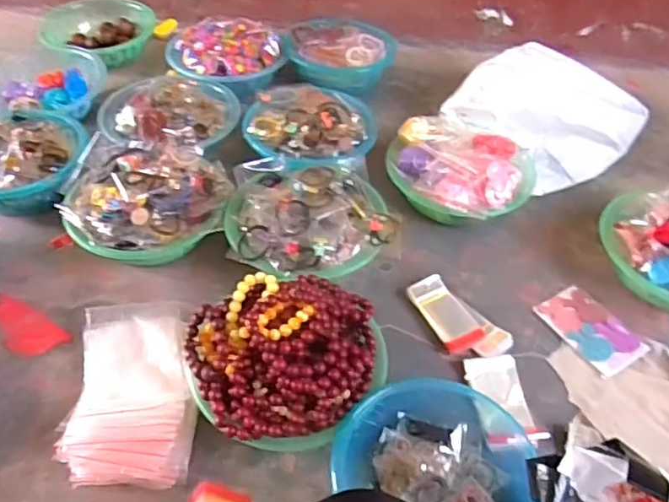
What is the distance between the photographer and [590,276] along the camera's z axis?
96.9 centimetres

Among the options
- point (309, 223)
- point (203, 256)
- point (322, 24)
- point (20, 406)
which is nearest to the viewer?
point (20, 406)

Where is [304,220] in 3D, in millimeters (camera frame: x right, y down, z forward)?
(-44, -43, 865)

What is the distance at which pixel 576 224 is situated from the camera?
104.8 cm

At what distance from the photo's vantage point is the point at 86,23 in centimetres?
134.7

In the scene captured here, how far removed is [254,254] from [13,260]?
393 mm

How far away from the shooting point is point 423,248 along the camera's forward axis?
956mm

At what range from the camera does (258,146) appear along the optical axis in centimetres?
101.9

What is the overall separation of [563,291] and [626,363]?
0.452 feet

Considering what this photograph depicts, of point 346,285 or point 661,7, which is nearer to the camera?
point 346,285

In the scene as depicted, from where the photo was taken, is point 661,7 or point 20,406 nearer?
point 20,406

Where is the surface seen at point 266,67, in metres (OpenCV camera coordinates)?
(-0.137, -0.362, 1.206)

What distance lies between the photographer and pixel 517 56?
1203 millimetres

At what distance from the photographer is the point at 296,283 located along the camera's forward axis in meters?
0.758

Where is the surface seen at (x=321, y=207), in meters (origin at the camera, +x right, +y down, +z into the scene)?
(-0.020, -0.064, 0.888)

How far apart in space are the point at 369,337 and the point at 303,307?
114 mm

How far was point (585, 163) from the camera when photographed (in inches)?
44.38

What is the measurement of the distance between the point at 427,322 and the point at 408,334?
0.109 feet

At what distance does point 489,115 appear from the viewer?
1.112 m

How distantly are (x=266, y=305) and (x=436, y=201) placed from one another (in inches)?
14.75

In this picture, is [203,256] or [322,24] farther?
[322,24]

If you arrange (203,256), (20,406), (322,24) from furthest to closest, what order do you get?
(322,24) → (203,256) → (20,406)

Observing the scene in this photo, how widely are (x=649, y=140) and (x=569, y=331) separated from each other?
1.991 feet
